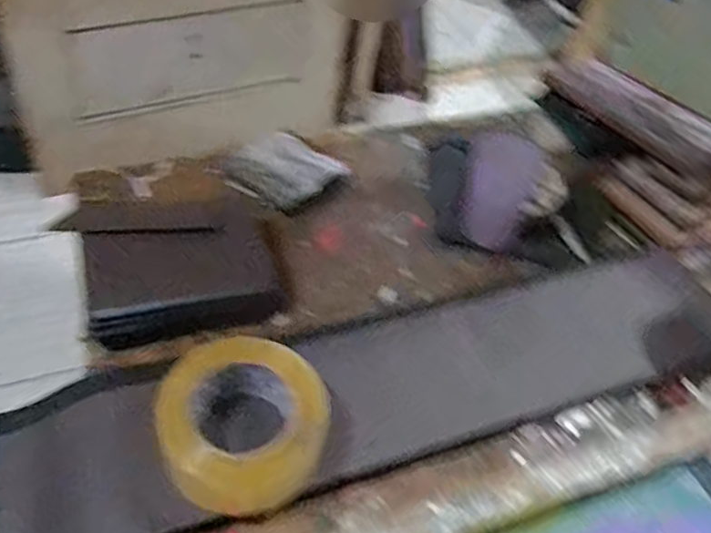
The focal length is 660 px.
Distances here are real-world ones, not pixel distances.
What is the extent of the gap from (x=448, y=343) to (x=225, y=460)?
0.234m

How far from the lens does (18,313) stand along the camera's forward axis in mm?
1262

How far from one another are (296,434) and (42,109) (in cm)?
117.2

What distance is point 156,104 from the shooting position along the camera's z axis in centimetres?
144.2

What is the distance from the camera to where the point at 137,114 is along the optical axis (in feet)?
4.707

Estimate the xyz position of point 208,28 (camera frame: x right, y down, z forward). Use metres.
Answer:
(-0.309, -0.498, 1.343)

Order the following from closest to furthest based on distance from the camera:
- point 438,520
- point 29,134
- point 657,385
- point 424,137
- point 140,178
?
point 438,520 → point 657,385 → point 140,178 → point 424,137 → point 29,134

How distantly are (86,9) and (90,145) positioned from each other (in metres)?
0.344

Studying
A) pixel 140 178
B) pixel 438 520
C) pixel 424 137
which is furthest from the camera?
pixel 424 137

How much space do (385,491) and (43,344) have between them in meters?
0.913

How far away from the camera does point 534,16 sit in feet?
8.305

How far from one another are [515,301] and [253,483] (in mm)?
320

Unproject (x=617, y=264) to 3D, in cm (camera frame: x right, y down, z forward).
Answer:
(27.2, -0.4, 71.2)

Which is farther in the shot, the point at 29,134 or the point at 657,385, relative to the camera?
the point at 29,134

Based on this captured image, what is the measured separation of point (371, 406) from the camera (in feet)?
1.878

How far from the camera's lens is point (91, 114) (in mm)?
1403

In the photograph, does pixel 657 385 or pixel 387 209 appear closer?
pixel 657 385

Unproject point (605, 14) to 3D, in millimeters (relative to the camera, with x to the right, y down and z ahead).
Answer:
(332, -337, 883)

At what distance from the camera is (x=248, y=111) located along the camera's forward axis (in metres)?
1.667

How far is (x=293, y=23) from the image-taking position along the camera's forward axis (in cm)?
154.7

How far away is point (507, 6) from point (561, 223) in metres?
2.066

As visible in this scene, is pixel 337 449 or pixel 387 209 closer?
pixel 337 449

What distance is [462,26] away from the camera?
260.5 cm
